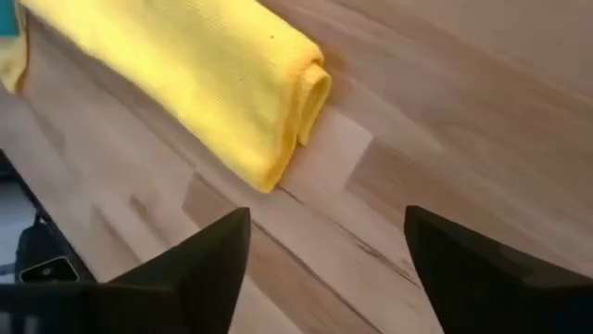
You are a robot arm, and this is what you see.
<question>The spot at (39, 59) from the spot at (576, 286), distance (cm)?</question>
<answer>45.2 centimetres</answer>
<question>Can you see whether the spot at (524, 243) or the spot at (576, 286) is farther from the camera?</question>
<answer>the spot at (524, 243)</answer>
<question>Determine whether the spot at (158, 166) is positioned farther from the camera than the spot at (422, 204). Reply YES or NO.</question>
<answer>YES</answer>
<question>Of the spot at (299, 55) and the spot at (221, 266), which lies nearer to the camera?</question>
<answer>the spot at (221, 266)</answer>
